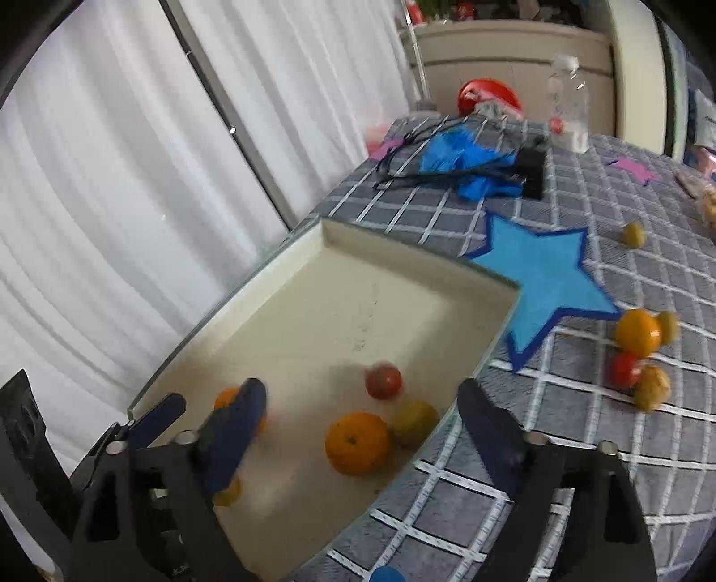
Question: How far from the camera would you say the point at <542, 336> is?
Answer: 15.7 cm

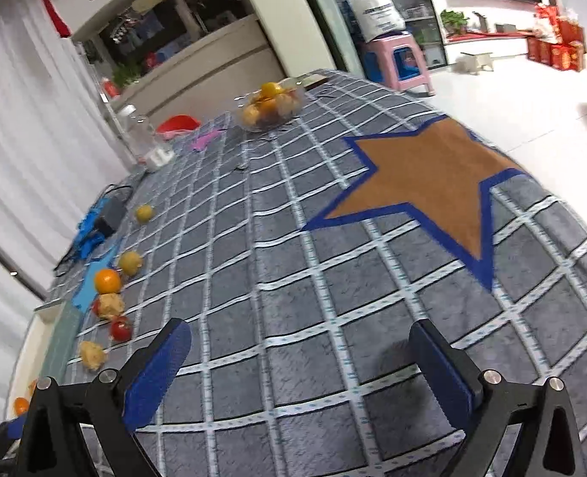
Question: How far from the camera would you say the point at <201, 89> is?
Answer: 133.0 cm

